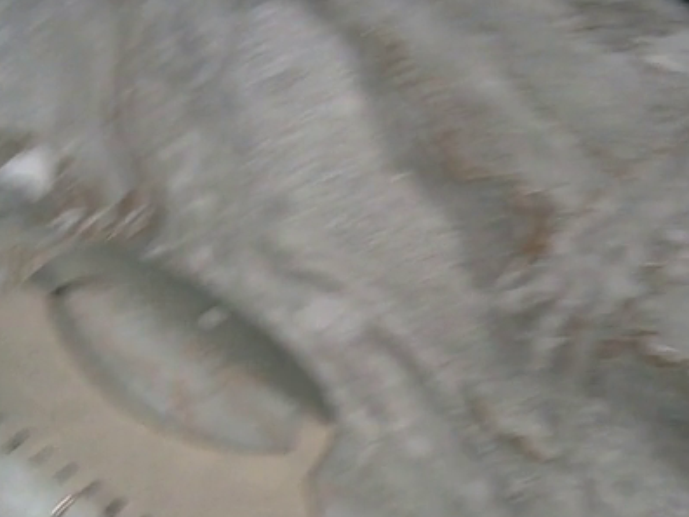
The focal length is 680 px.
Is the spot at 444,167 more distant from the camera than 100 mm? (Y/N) Y.
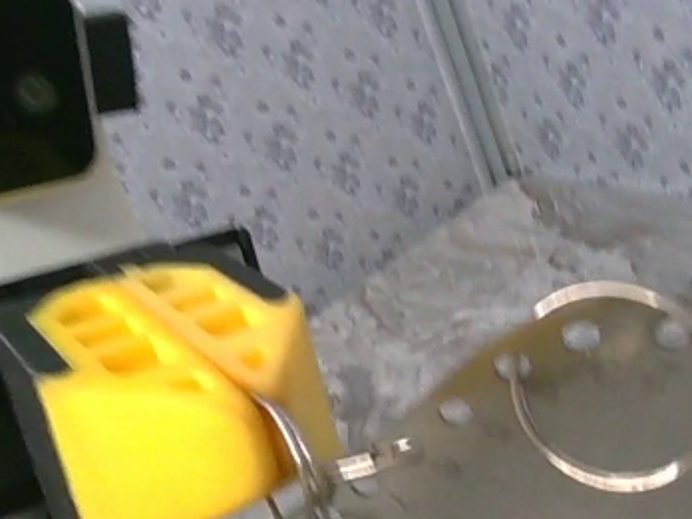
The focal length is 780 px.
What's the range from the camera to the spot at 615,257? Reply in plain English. It's 704 mm away.
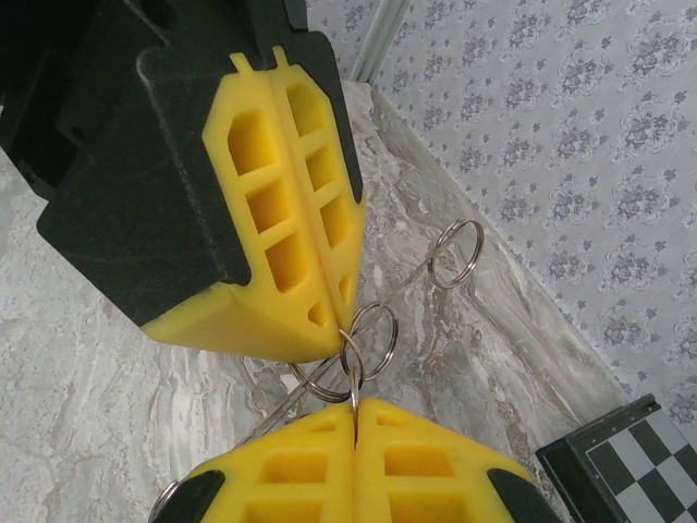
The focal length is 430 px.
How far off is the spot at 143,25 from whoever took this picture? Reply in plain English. Somewhere near 62 mm.
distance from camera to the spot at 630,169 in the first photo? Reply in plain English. It's roughly 277 mm from the lens.
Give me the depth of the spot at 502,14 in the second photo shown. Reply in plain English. 857 mm, roughly.
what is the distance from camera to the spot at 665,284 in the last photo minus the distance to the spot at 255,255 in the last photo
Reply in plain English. 450 mm more distance.
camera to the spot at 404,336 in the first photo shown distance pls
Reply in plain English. It's 250 mm away.
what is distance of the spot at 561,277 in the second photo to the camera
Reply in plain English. Around 711 mm.
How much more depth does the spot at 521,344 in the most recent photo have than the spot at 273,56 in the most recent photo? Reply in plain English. The spot at 521,344 in the most recent photo is 446 mm farther back.
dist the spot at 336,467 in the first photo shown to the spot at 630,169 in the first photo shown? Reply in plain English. It's about 171 mm.
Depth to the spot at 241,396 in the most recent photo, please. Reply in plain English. Its depth is about 353 mm.
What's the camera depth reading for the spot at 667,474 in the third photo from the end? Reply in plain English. Roughly 227 mm.
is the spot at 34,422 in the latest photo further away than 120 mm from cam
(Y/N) Y.
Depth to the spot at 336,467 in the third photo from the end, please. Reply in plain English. Around 232 mm.
